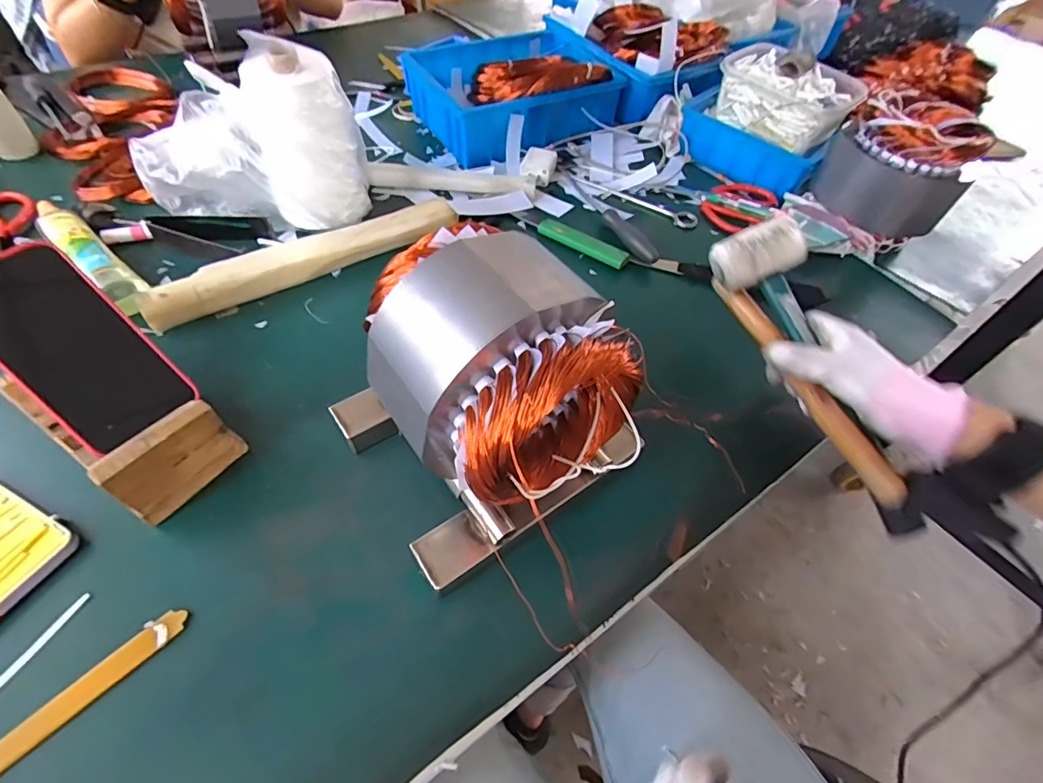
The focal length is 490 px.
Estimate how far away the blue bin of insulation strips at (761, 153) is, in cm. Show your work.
Opposite edges: (820, 63), (737, 182)
True size: about 20.3 cm
Apparent size = sqrt((820 - 737)^2 + (182 - 63)^2) = 145 px
Distance = focal length * true size / apparent size = 490 * 20.3 / 145 = 68.6 cm
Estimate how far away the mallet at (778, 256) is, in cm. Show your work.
Opposite edges: (763, 220), (882, 506)
True size: about 25.1 cm
Apparent size = sqrt((882 - 763)^2 + (506 - 220)^2) = 310 px
Distance = focal length * true size / apparent size = 490 * 25.1 / 310 = 39.7 cm
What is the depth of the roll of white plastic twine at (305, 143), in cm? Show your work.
Opposite edges: (260, 33), (339, 228)
True size: about 23.1 cm
Apparent size = sqrt((339 - 260)^2 + (228 - 33)^2) = 210 px
Distance = focal length * true size / apparent size = 490 * 23.1 / 210 = 53.9 cm
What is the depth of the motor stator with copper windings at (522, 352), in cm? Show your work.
Opposite edges: (366, 368), (642, 368)
True size: about 18.2 cm
Apparent size = 642 - 366 = 276 px
Distance = focal length * true size / apparent size = 490 * 18.2 / 276 = 32.3 cm
